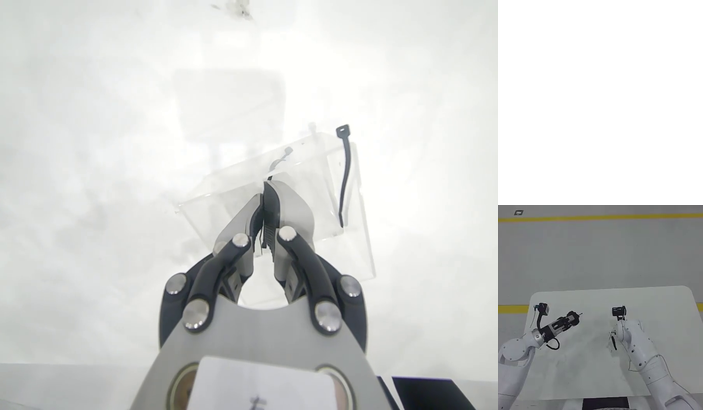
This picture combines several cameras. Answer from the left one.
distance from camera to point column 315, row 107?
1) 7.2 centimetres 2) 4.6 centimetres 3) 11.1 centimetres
3
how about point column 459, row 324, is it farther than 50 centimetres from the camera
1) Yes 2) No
2
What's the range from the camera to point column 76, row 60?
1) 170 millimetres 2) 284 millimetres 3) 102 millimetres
3
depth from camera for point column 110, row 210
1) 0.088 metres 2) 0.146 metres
2
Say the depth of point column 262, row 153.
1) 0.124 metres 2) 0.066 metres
1
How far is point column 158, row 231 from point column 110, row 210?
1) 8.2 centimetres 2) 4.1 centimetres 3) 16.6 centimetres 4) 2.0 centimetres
2
